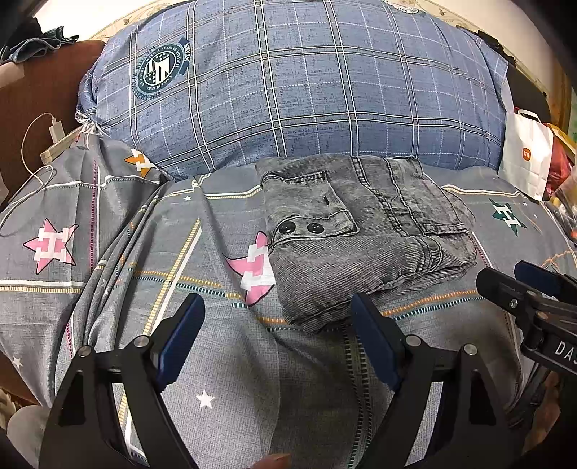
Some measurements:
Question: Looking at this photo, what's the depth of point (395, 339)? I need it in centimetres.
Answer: Around 7.1 centimetres.

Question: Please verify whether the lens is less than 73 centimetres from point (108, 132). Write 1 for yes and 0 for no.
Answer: 1

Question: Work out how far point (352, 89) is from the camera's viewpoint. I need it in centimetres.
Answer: It's 36.7 centimetres away.

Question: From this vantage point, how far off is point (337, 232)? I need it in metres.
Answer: Close to 0.180 metres.

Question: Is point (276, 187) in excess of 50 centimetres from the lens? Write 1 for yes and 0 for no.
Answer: 0

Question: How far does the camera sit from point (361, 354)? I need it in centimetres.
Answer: Its depth is about 14.5 centimetres.

